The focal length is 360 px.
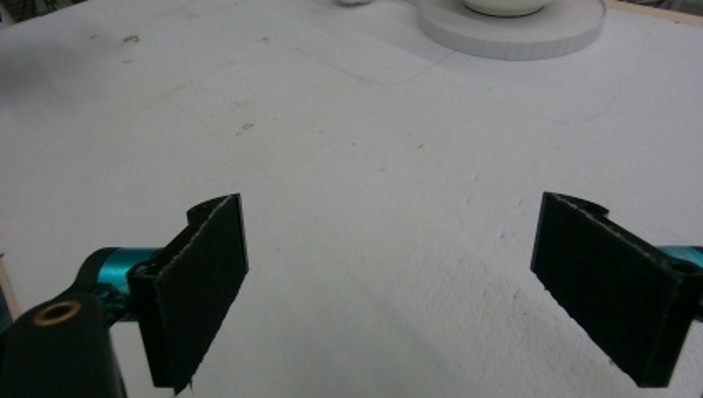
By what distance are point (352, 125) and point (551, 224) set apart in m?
0.177

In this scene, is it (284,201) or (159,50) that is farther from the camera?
(159,50)

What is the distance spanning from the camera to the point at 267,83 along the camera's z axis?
301 millimetres

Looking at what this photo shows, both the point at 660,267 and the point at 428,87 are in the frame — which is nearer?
the point at 660,267

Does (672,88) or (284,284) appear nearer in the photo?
(284,284)

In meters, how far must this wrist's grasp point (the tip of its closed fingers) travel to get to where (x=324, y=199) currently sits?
0.098

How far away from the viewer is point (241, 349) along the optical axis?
6.05 inches

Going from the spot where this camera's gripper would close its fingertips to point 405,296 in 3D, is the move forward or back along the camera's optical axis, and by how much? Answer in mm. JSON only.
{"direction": "forward", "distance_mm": 50}

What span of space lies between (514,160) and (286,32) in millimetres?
268

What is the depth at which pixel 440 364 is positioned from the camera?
0.142 metres

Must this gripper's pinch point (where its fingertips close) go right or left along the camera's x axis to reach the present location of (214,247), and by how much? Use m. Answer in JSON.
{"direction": "left", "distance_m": 0.040}

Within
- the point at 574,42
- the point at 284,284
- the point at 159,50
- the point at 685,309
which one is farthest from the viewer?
the point at 159,50

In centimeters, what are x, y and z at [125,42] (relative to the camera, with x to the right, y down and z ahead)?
(-24.4, -16.9, 38.6)

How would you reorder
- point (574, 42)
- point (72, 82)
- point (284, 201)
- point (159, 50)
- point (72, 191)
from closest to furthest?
1. point (284, 201)
2. point (72, 191)
3. point (574, 42)
4. point (72, 82)
5. point (159, 50)

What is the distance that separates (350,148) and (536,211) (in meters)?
0.115

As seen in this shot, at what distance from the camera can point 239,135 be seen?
25.7 cm

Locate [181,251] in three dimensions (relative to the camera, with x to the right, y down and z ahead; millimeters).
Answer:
(-33, 10, 70)

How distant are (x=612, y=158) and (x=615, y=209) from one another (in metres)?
0.041

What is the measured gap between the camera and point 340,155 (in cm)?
23.2

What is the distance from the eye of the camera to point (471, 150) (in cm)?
22.3

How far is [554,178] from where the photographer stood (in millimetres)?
202

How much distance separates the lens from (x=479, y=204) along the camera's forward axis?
19.3cm

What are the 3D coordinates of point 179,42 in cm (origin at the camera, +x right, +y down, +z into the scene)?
(-17.9, -16.3, 37.4)

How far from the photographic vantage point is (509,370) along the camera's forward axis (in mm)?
138

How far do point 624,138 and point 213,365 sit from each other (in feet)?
0.842

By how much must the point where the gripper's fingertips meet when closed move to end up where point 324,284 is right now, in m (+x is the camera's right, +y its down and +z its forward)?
(-0.022, 0.034, 0.058)

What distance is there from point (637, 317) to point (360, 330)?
105mm
